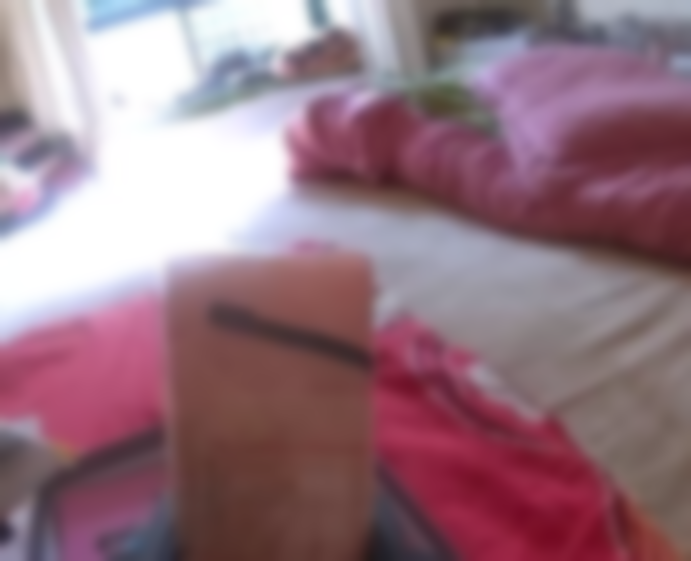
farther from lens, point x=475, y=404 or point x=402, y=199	Point x=402, y=199.
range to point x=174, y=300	10.3 centimetres.
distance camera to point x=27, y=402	53.8 centimetres.
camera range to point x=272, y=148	185.2 centimetres.
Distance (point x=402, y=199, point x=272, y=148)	102.2 centimetres.
